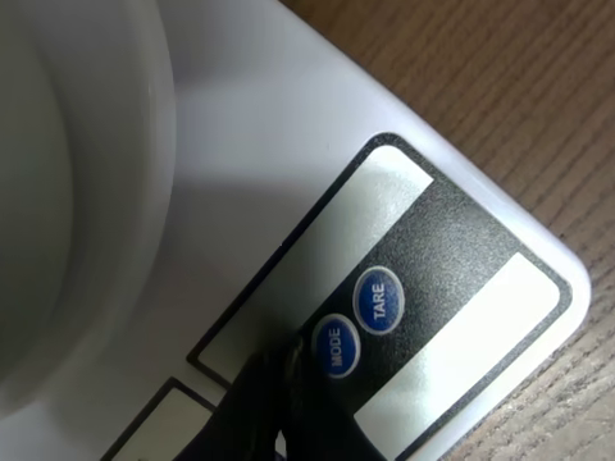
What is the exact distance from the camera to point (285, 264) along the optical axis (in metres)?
0.090

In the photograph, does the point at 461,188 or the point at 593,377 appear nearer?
the point at 461,188

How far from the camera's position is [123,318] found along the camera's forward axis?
92 mm

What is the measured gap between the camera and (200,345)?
0.094 meters

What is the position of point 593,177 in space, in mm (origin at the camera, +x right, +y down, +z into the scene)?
(67, -13, 101)

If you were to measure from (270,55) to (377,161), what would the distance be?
0.030 meters

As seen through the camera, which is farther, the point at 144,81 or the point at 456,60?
the point at 456,60

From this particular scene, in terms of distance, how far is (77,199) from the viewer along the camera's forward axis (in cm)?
8.3

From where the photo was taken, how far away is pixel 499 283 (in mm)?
90

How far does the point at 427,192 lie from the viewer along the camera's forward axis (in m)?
0.086

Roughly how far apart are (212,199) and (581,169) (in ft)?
0.283

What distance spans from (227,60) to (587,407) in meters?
0.120

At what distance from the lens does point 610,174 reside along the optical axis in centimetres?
10.1

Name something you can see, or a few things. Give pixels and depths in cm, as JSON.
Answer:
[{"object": "TARE button", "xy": [379, 301], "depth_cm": 9.1}]

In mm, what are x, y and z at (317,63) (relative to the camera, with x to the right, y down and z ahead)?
(2, -33, 83)

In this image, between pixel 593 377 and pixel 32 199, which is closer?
pixel 32 199

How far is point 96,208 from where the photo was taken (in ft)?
0.272

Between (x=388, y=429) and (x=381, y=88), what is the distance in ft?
0.249
